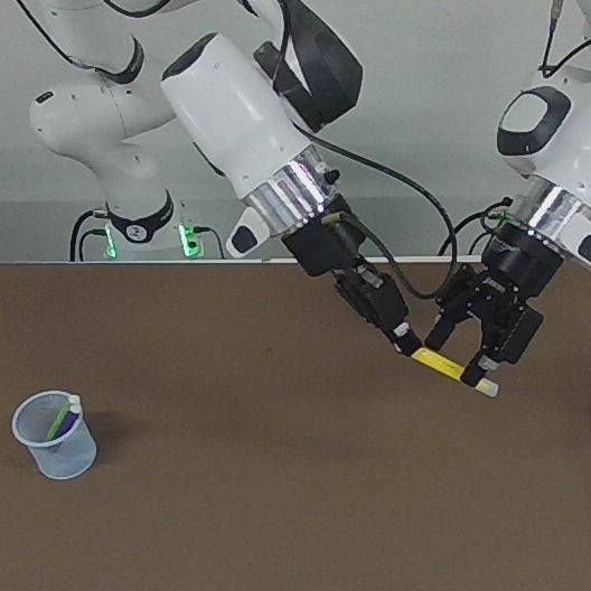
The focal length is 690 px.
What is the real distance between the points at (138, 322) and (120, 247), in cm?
27.7
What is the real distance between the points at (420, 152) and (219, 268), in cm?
82.1
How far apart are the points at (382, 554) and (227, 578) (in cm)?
20.6
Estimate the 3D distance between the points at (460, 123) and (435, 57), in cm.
19.5
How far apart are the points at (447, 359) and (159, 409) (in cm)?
51.0
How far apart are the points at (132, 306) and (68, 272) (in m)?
0.146
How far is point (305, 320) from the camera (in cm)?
116.3
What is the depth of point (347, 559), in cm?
91.8
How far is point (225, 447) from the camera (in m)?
1.015
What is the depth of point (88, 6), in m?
0.949
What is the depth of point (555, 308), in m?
1.184
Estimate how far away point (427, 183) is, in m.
1.899
